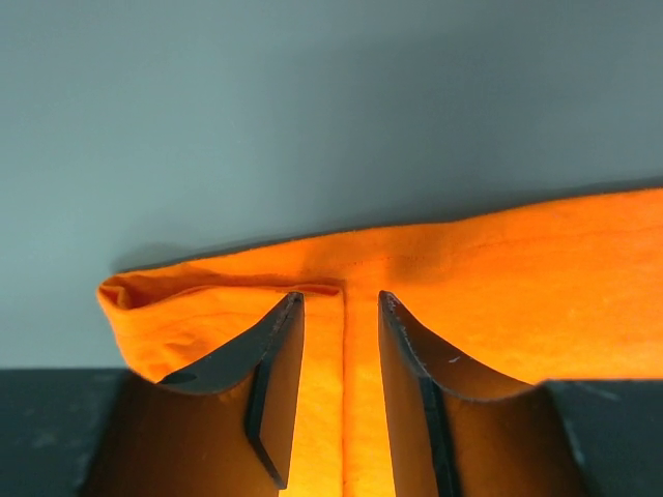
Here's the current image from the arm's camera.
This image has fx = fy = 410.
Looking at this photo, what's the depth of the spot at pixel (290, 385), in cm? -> I'd say 10.2 cm.
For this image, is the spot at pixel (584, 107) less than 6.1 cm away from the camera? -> No
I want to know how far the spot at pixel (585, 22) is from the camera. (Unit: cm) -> I'd estimate 11.2 cm.
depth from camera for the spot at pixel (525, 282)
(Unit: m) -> 0.149 m.
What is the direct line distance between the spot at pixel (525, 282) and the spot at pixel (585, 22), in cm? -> Roughly 8.4 cm.
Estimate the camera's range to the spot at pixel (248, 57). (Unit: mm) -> About 122 mm from the camera.
